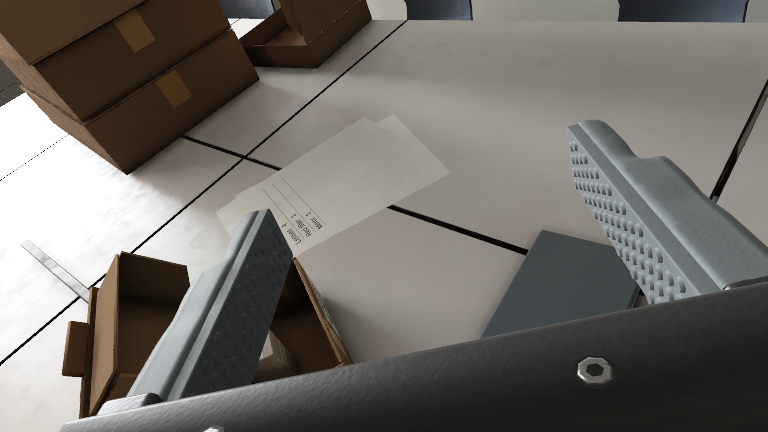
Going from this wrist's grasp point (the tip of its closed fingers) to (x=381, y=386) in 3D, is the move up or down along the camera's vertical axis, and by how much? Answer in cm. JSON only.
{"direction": "down", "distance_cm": 2.9}

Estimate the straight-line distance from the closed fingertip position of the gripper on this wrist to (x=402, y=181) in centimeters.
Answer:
53.1

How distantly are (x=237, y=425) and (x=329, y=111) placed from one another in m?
0.867

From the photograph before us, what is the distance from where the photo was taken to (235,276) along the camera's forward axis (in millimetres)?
126

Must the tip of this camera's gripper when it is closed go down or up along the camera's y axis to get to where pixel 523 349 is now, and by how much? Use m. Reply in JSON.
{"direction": "down", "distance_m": 0.023}

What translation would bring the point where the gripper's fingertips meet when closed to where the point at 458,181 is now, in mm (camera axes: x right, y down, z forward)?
(89, -40, 492)

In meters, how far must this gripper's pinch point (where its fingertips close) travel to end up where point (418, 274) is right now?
0.407

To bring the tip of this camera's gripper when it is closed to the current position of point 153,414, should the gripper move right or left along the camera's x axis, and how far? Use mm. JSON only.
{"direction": "left", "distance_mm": 45}

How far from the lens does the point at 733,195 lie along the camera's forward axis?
1.619 feet

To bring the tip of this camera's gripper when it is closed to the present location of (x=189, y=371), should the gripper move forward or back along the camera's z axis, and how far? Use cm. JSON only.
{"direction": "back", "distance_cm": 5.3}

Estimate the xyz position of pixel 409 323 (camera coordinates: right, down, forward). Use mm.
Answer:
(27, 113, 508)

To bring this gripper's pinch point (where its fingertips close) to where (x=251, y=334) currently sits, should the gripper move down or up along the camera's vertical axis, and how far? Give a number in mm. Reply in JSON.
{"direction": "down", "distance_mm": 37}

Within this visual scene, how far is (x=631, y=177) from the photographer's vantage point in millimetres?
106

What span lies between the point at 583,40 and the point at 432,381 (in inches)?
33.77

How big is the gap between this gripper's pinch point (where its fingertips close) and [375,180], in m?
0.552

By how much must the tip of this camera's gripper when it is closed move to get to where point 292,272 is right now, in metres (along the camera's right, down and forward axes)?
(-0.113, 0.069, 0.387)

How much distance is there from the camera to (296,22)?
997 mm

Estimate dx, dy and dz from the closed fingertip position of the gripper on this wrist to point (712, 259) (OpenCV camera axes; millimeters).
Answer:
(44, 13, -72)

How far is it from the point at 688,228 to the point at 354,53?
103.6 centimetres

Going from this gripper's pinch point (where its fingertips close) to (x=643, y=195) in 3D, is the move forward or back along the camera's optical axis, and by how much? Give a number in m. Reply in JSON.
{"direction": "back", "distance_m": 0.052}
